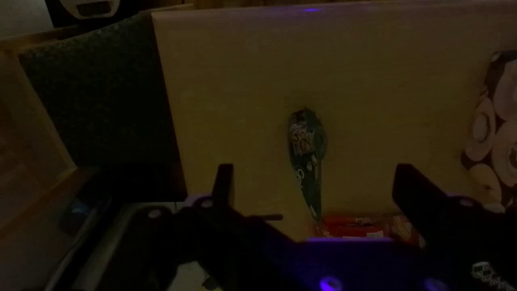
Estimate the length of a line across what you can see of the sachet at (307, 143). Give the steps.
Real size ~ 16.8 cm
Edges: (307, 108), (307, 205)
Apparent size = 205 - 108 = 97 px
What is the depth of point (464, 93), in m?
0.505
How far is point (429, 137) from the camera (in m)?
0.546
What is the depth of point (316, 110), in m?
0.531
